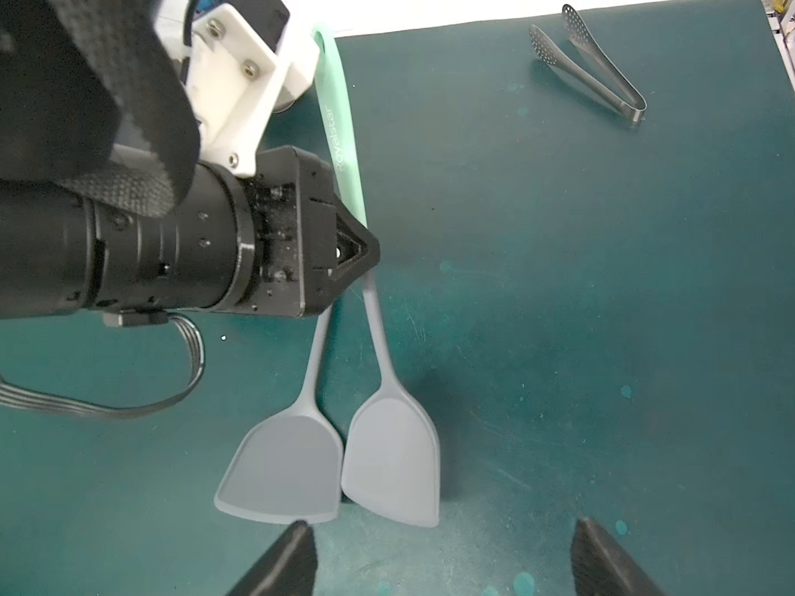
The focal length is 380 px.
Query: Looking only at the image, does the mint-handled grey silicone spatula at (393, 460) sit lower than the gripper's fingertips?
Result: No
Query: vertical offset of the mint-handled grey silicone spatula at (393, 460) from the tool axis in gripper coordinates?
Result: 6.3 inches down
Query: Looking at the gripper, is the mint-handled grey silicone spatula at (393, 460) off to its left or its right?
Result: Left
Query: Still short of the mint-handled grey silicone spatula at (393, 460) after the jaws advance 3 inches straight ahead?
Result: Yes
